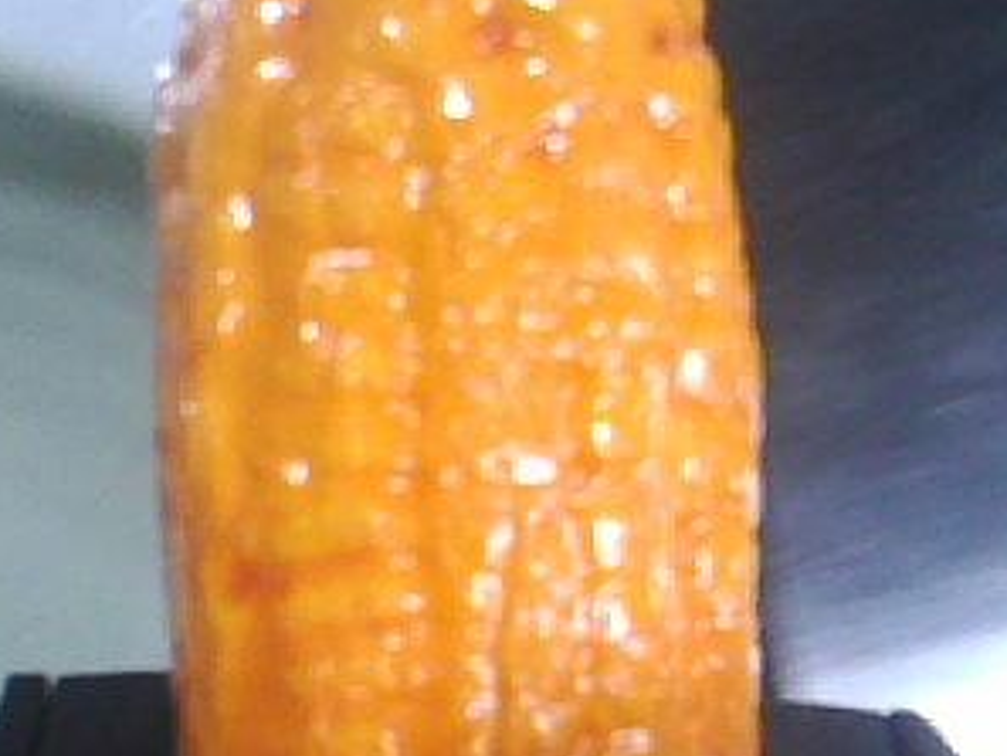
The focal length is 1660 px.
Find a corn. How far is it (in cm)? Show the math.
Position in the image: (462, 361)
Edges: (166, 515), (759, 500)
Span in pixels = sqrt((759 - 166)^2 + (515 - 500)^2) = 593 px
Physical span ≈ 3.3 cm
Depth = focal length * physical span / span in pixels = 1660 * 3.3 / 593 = 9.2 cm
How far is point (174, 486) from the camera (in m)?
0.09
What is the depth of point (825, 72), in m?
0.17
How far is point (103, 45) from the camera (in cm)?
18.9
